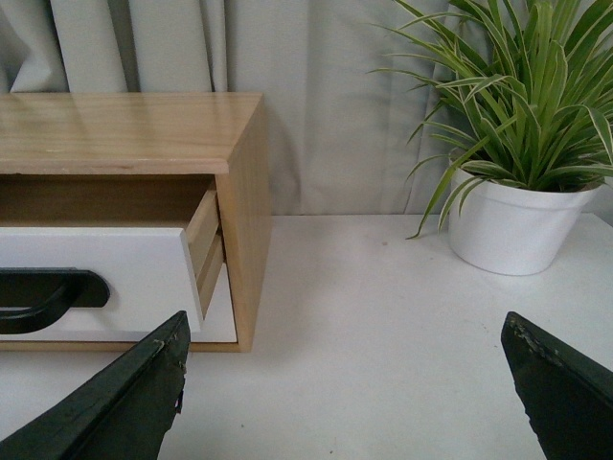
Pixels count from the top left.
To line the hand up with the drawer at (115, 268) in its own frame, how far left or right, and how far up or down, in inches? 4.9 in left / 2.5 in down
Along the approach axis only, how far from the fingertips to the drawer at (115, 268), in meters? 0.112 m
